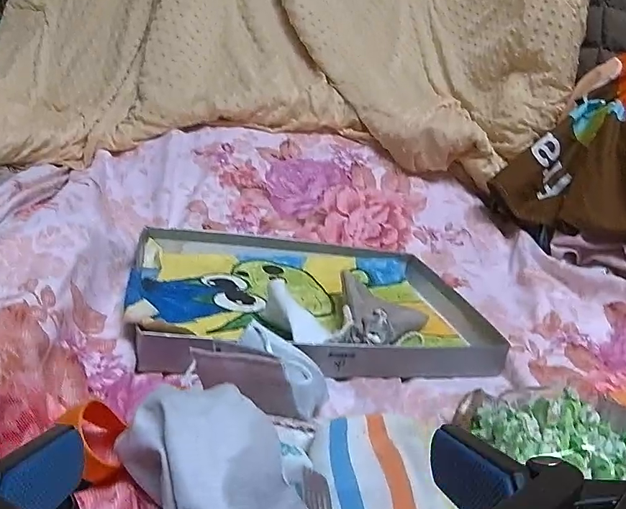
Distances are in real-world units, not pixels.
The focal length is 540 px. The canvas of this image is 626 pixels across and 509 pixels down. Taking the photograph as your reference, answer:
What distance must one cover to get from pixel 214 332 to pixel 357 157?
47.1 centimetres

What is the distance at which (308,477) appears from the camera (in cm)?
20.7

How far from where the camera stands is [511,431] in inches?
14.12

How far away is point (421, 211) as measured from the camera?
0.826 m

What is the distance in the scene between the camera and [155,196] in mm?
704

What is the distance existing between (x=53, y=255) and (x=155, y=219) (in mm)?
280

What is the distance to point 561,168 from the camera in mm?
814

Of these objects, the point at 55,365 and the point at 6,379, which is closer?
the point at 6,379

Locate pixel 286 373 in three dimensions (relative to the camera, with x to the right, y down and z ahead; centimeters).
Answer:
(-1.7, 7.7, 34.6)

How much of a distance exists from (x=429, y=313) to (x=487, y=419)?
0.252 meters

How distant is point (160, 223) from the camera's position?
0.659 metres

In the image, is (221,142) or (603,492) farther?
(221,142)

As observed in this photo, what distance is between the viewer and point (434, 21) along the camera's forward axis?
1.068 metres

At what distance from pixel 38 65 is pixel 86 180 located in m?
0.516

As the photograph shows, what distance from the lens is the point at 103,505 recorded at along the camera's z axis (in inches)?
9.25

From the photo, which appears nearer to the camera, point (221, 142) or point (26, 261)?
point (26, 261)

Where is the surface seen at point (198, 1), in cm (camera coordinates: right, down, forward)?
(-20.2, -47.4, 90.9)

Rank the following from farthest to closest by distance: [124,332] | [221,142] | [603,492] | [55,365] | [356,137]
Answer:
[356,137], [221,142], [124,332], [55,365], [603,492]

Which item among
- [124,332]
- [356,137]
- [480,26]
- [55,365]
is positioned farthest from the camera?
[480,26]

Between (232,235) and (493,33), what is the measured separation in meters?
0.696

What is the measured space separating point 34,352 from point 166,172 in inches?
19.20

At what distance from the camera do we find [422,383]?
18.89 inches

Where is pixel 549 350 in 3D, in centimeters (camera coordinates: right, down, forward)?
(26.4, 10.0, 55.0)
